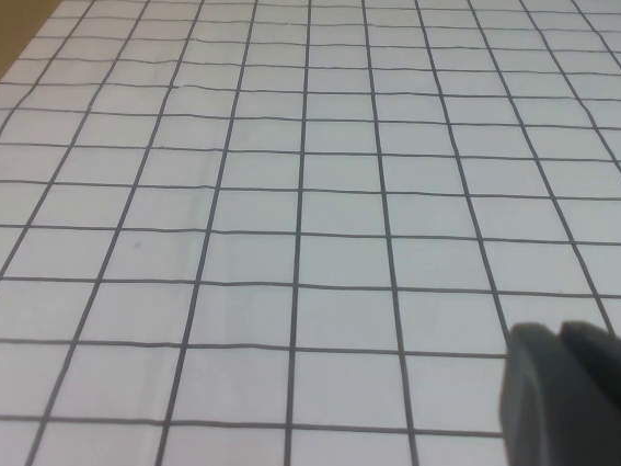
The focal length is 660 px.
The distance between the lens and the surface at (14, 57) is 19.0 in.
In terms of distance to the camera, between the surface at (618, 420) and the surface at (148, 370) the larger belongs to the surface at (148, 370).
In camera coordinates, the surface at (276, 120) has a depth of 16.9 in.
